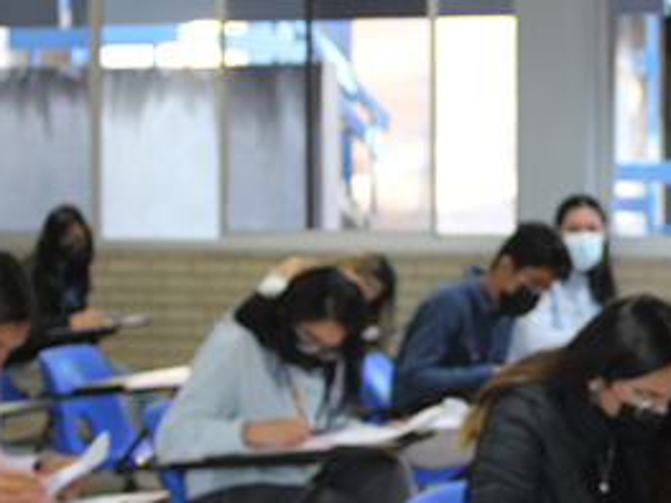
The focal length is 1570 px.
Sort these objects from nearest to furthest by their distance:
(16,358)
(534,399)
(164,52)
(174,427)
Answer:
(534,399), (174,427), (16,358), (164,52)

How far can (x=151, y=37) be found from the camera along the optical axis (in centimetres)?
904

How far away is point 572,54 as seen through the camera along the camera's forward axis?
7.86 meters

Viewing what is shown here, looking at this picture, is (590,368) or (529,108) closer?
(590,368)

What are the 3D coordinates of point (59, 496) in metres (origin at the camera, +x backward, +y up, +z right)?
(-3.43, -0.52, -0.58)

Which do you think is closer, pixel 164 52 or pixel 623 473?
pixel 623 473

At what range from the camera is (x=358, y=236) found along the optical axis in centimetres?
863

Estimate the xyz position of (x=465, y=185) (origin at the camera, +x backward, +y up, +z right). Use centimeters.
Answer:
(-842, 36, 70)

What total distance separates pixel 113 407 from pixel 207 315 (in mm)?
3481

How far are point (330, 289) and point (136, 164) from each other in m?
5.12

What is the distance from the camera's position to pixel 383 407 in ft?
17.2

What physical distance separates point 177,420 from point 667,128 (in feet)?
15.7

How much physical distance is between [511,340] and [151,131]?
4.12m

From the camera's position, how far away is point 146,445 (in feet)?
17.7

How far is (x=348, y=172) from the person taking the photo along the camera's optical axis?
8.73 metres

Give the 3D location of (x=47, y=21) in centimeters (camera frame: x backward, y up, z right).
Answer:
(-936, 133, -165)

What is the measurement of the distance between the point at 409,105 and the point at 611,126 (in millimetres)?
1132

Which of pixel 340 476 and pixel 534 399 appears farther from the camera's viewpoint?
pixel 340 476

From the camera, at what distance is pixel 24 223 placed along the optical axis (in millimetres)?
9448

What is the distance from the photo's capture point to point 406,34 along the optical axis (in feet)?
28.1

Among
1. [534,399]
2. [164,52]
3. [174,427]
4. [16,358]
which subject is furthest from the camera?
[164,52]

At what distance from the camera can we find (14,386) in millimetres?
7404

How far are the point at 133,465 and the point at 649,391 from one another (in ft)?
6.30
